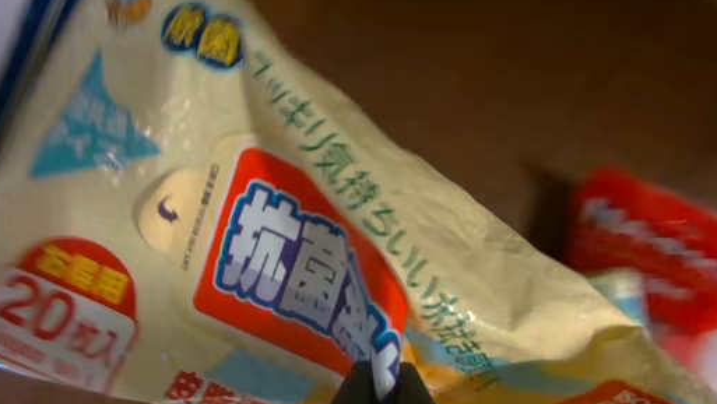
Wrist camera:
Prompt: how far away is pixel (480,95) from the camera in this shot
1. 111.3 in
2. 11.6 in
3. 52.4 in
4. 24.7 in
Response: 2

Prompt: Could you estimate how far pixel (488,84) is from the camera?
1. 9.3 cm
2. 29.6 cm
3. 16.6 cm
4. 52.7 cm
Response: 2

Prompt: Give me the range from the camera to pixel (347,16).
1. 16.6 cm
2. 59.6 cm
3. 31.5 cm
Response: 3

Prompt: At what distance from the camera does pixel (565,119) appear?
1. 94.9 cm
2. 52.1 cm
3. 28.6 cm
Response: 3

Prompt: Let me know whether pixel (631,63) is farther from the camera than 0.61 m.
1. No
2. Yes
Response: 1

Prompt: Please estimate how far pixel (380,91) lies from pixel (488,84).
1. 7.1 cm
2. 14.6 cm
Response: 1

